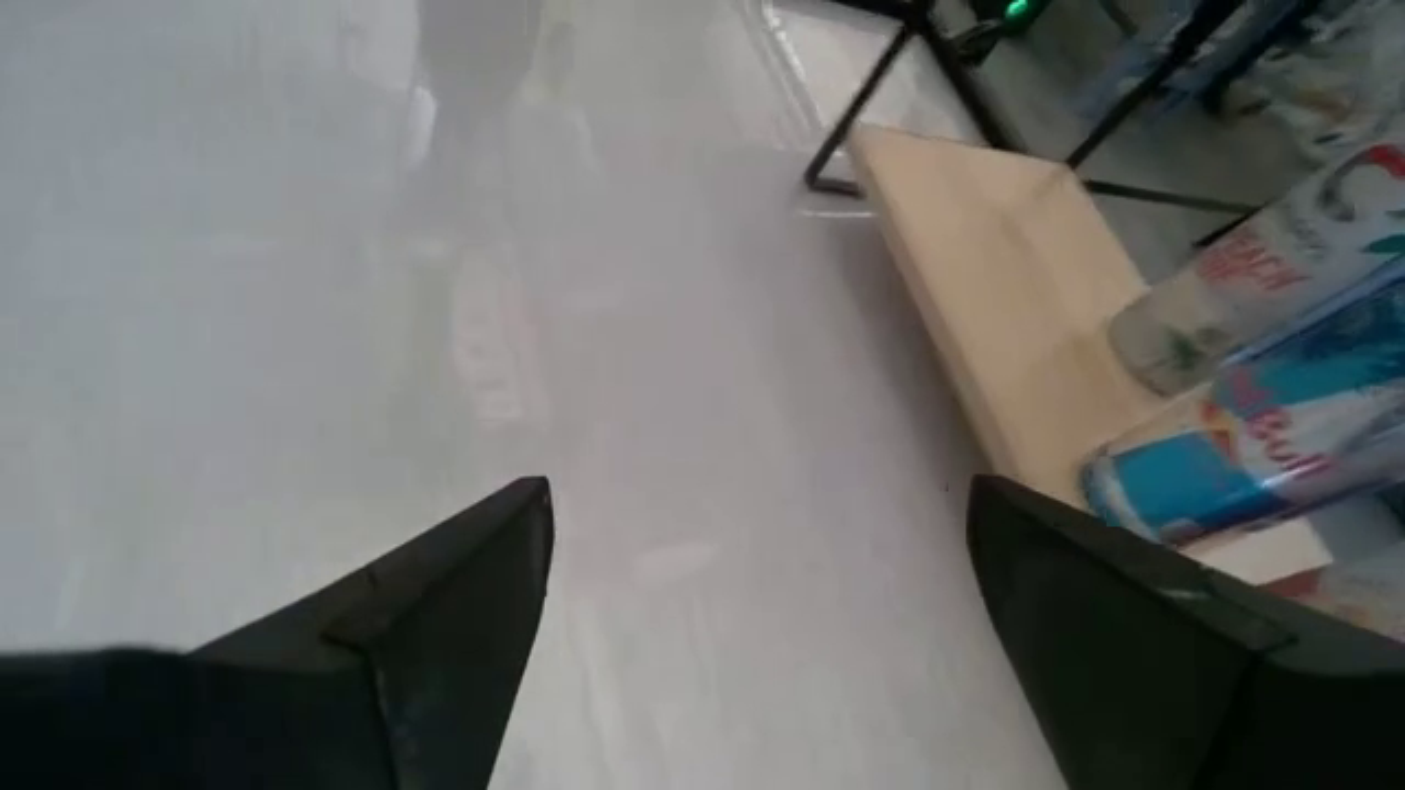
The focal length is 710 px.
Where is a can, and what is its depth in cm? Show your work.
Location: (1280, 437)
Edge pixels: (1232, 364), (1303, 510)
Span in pixels = √((1303 - 1232)² + (510 - 364)²) = 162 px
Actual span ≈ 6.0 cm
Depth = focal length × actual span / span in pixels = 710 × 6.0 / 162 = 26.3 cm
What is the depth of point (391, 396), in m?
0.263
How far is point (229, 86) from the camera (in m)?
0.309
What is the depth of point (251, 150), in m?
0.295
